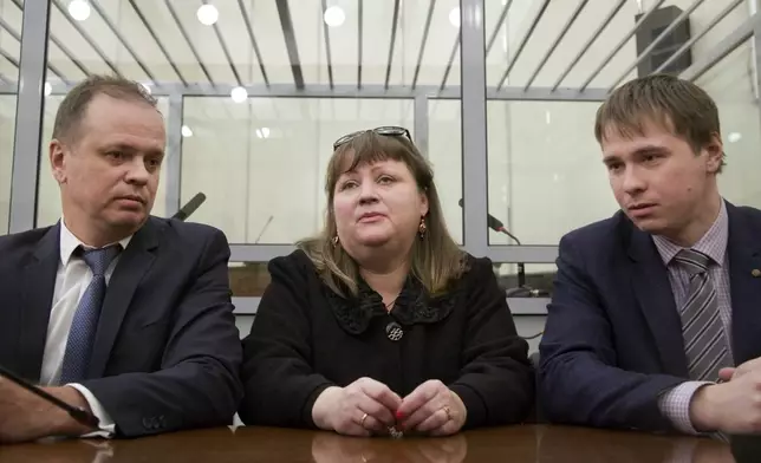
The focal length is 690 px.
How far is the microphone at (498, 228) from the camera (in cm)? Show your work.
Edge pixels: (461, 197), (525, 286)
Actual size across the view ~ 44.3 cm
Size in the image = sqrt((525 - 461)**2 + (286 - 197)**2) = 110 px
Distance = focal length * actual size / size in the image = 690 * 44.3 / 110 = 277.9 cm
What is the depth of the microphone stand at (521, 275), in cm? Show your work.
Edge pixels: (501, 227), (535, 297)
Actual size across the view ~ 31.1 cm
Size in the image = sqrt((535 - 501)**2 + (297 - 227)**2) = 78 px
Distance = focal length * actual size / size in the image = 690 * 31.1 / 78 = 275.1 cm
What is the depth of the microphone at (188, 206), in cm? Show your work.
Edge pixels: (176, 219), (205, 194)
Actual size across the view ~ 17.0 cm
Size in the image = sqrt((205 - 176)**2 + (219 - 194)**2) = 38 px
Distance = focal length * actual size / size in the image = 690 * 17.0 / 38 = 308.7 cm
